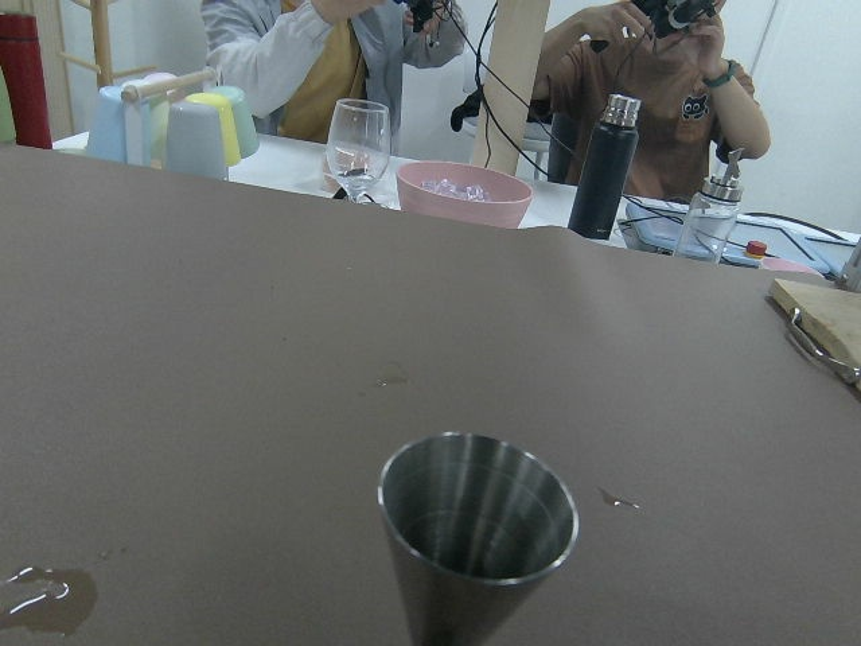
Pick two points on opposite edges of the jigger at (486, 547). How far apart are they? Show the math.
Real span ≈ 4.5 cm
Edge pixels: (459, 435), (504, 618)
Span in the image = √((504 − 459)² + (618 − 435)²) = 188 px
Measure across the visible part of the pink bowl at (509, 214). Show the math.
Real span ≈ 18.1 cm
Edge pixels: (397, 181), (529, 203)
Span in the image = √((529 − 397)² + (203 − 181)²) = 134 px
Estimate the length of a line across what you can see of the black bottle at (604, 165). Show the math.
Real span ≈ 6.8 cm
Edge pixels: (585, 160), (628, 172)
Span in the image = √((628 − 585)² + (172 − 160)²) = 45 px
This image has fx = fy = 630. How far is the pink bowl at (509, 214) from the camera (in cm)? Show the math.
Distance from the camera = focal length × real span / span in the image = 630 × 18.1 / 134 = 85.1 cm
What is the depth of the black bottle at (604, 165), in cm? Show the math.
Distance from the camera = focal length × real span / span in the image = 630 × 6.8 / 45 = 95.2 cm
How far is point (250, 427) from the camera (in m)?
0.337
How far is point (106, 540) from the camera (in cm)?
26.0
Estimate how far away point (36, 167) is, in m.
0.654
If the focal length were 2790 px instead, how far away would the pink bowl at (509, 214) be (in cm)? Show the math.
Distance from the camera = focal length × real span / span in the image = 2790 × 18.1 / 134 = 376.9 cm
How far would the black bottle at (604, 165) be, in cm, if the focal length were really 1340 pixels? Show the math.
Distance from the camera = focal length × real span / span in the image = 1340 × 6.8 / 45 = 202.5 cm
